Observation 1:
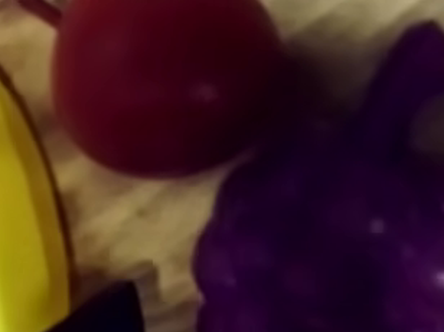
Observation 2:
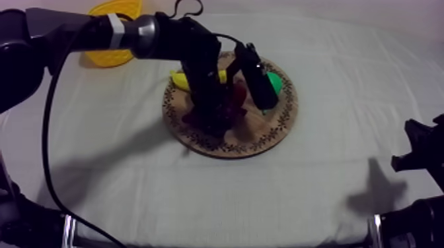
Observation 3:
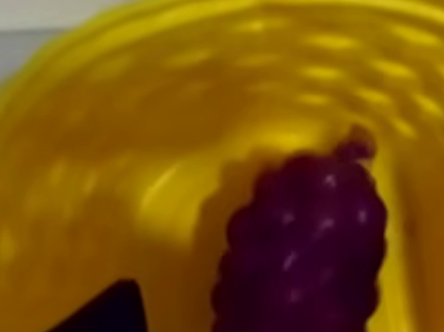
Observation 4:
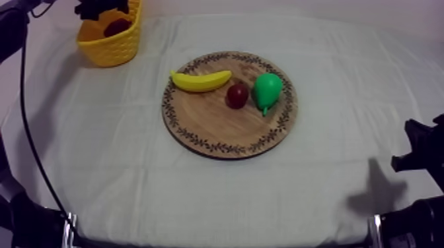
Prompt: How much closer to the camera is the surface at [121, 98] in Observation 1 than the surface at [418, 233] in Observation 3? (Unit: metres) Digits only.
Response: 0.140

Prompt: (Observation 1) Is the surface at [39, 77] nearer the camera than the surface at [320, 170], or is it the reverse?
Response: surface at [320, 170]

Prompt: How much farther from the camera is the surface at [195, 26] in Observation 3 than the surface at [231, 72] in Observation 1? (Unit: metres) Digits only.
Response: 0.076

